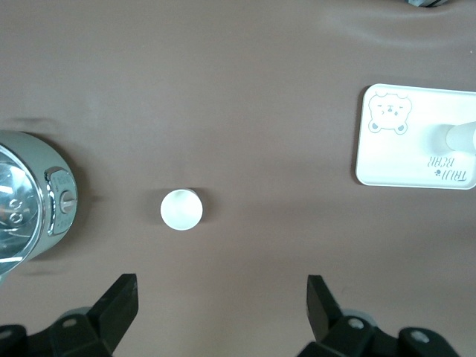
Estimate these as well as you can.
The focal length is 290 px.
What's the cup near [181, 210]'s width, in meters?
0.080 meters.
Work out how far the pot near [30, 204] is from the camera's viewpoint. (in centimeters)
51.8 centimeters.
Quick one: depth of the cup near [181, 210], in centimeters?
53.9 centimeters.
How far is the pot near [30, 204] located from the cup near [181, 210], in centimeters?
27.1 centimeters.
